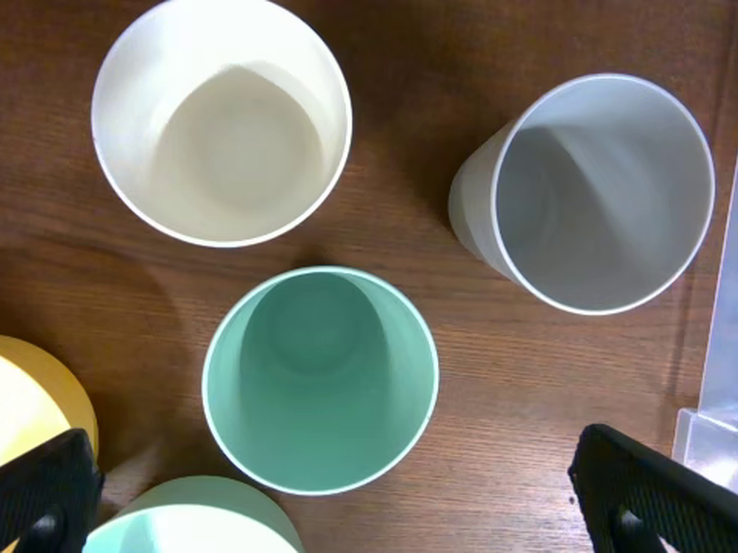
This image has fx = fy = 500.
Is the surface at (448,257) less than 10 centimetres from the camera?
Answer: No.
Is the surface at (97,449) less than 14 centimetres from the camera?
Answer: No.
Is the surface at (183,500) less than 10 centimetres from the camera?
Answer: No.
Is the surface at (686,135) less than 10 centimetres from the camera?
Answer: No.
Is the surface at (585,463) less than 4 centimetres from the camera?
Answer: No.
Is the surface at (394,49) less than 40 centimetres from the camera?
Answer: Yes.
